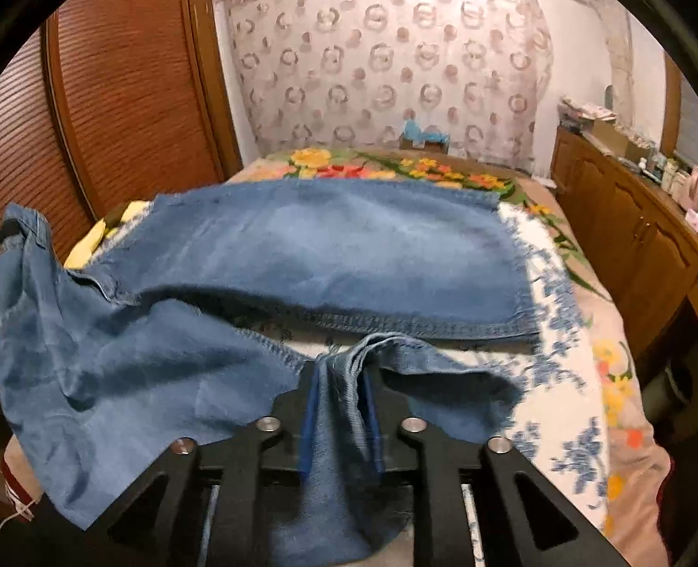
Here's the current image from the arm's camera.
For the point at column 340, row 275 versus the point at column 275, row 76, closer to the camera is the point at column 340, row 275.
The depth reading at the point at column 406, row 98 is 1622 millimetres.
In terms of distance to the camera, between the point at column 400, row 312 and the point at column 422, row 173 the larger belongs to the point at column 422, row 173.
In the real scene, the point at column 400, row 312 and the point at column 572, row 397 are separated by 140 millimetres, point to point.
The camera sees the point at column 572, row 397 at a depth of 139 millimetres.
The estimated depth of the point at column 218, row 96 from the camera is 1653 millimetres.
